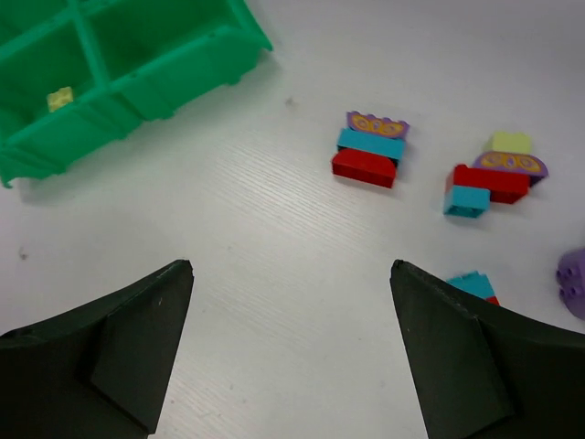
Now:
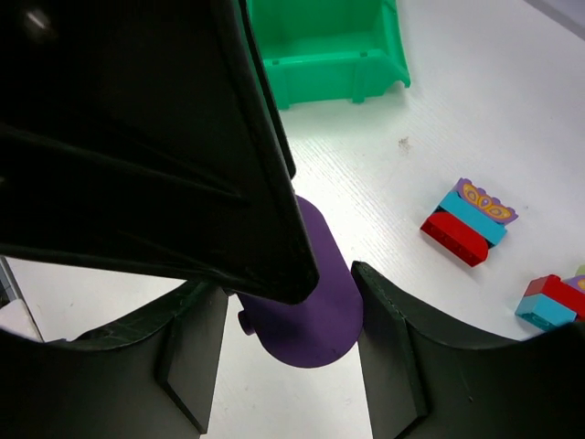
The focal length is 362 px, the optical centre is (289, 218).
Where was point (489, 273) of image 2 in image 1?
[408, 188]
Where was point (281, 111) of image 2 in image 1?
[166, 119]
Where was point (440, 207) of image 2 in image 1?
[339, 146]
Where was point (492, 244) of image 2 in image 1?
[396, 160]
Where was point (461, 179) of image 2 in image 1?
[348, 113]
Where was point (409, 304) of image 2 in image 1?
on the gripper
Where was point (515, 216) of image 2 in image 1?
[408, 126]
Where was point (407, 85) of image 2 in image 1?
[270, 49]
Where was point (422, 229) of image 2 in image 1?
[335, 173]
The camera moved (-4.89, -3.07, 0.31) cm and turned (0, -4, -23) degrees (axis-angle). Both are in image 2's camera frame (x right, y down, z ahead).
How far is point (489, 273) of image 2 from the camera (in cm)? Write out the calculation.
Match in image 1: (408, 188)
Lens distortion: small
Corrected for the turn = (408, 188) rotated by (0, 4, 23) degrees = (438, 242)
Shift in x = 438 − 489 = -51 px
Pixels from centre = 438 − 289 = 149 px
Depth = (focal length × move right − pixels from centre × move ahead) / shift = (362 × (-4.89) − 149 × 0.31) / (-51) = (-1770.18 − 46.19) / (-51) = -1816.37 / (-51) = 35.6 cm
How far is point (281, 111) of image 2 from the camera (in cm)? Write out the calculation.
Match in image 1: (166, 119)
Lens distortion: small
Corrected for the turn = (166, 119) rotated by (0, 4, 23) degrees = (240, 86)
Shift in x = 240 − 281 = -41 px
Pixels from centre = 240 − 289 = -49 px
Depth = (focal length × move right − pixels from centre × move ahead) / shift = (362 × (-4.89) − (-49) × 0.31) / (-41) = (-1770.18 − (-15.19)) / (-41) = -1754.99 / (-41) = 42.8 cm
